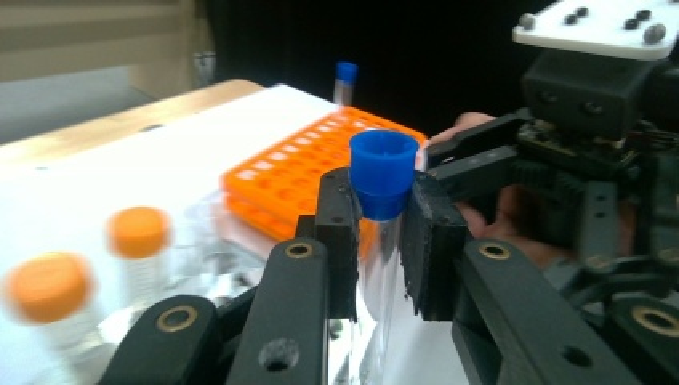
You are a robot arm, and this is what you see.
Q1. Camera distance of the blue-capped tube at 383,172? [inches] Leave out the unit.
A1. 3.4

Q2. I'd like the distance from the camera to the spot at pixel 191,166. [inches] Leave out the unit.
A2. 15.3

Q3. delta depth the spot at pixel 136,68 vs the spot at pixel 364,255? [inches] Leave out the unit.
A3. 72.0

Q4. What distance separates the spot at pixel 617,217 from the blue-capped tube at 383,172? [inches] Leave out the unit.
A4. 4.8

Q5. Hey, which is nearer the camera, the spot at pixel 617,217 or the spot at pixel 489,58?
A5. spot at pixel 617,217

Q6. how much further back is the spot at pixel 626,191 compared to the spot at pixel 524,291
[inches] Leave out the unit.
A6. 3.6

